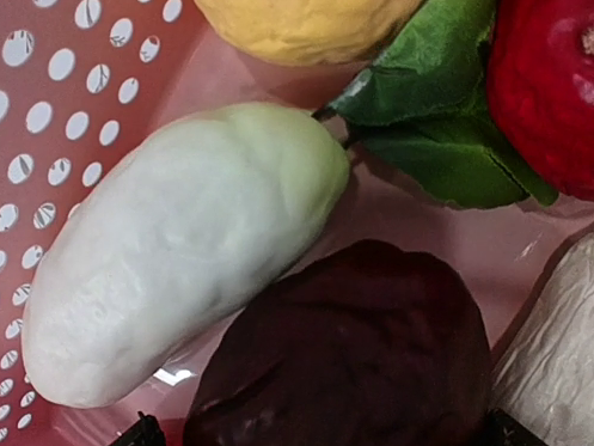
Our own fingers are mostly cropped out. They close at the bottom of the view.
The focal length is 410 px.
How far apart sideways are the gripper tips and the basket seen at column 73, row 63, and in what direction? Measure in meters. Best guess: 0.065 meters to the left.
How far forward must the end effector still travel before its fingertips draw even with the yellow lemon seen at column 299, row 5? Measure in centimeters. The yellow lemon seen at column 299, row 5 is 2.1 centimeters ahead.
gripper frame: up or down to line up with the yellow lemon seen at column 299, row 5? Move up.
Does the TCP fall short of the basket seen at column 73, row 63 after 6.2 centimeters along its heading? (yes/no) No.
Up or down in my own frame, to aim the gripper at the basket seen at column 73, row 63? It's up.
